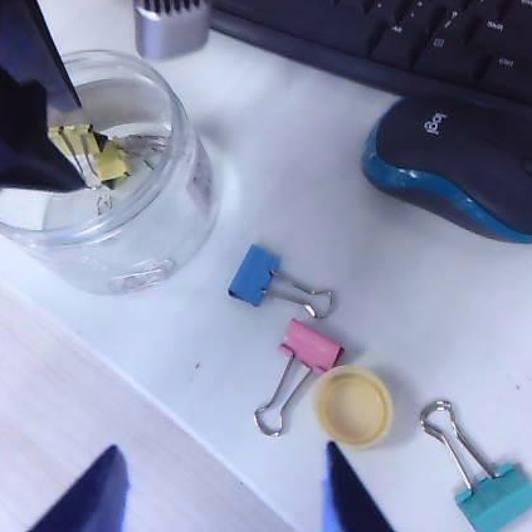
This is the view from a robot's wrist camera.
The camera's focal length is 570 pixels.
Q1. Grasp planning: width of the round yellowish cap seen at (354,406)?
A1. It measures about 1.2 inches.

Q2. How far into the scene is the pink binder clip seen at (317,352), counting from the camera?
A2. Estimated at 9.8 inches.

Q3. Please tell me the depth of the blue binder clip seen at (250,286) as seen from the camera.
A3. I'd say 10.6 inches.

